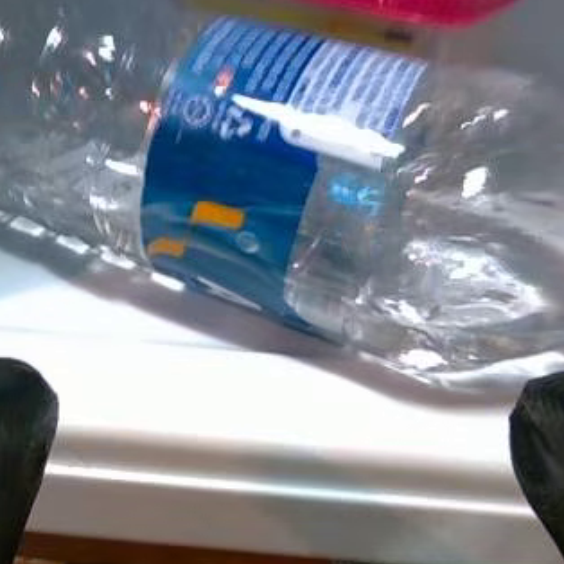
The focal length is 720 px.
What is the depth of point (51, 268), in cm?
18.0
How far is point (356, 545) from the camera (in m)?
0.138
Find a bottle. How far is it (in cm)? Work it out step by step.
Position in the image: (428, 218)
Endpoints: (273, 315), (329, 40)
Size in pixels = sqrt((329 - 273)^2 + (315 - 40)^2) = 281 px
Physical size ≈ 5.8 cm
Distance from the camera = focal length * physical size / size in pixels = 720 * 5.8 / 281 = 14.9 cm
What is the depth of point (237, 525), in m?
0.139
